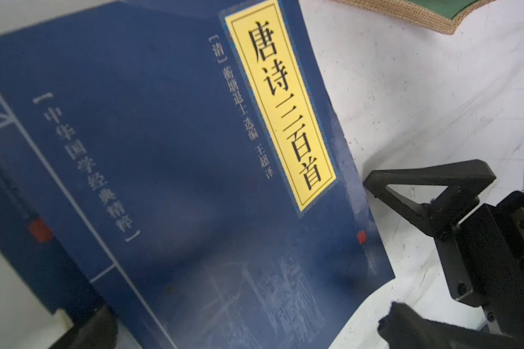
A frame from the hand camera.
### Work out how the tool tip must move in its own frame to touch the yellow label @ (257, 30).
0.2 in right / 3.2 in up / 2.5 in forward

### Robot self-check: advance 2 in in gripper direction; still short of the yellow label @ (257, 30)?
Yes

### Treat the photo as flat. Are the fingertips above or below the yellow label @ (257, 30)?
Below

